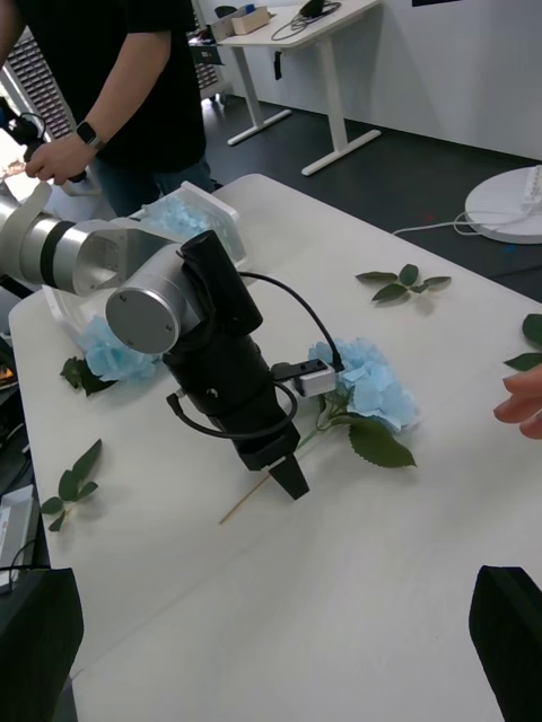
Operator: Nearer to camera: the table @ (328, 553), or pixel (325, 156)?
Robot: table @ (328, 553)
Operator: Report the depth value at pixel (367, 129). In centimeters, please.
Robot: 291.3
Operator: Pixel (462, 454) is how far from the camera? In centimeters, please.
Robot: 49.4
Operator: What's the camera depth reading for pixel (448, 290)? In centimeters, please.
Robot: 67.4
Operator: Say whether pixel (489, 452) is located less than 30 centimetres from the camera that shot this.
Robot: no
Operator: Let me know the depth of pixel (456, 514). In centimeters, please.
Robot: 45.3
